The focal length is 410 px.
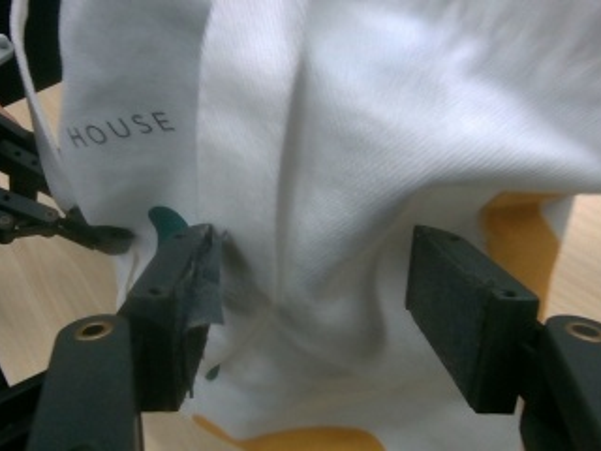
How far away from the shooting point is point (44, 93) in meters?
0.45

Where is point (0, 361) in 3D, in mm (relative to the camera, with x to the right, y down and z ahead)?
(-216, 99, 279)

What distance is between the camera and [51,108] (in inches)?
17.21

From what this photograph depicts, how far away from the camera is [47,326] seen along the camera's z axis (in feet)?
0.97

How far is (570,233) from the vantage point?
348 millimetres

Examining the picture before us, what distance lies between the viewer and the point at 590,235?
1.142 feet

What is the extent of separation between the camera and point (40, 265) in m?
0.33

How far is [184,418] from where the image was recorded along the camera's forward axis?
0.841ft

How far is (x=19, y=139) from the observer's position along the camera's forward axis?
23.2 centimetres

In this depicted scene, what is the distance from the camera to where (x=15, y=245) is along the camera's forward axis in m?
0.34
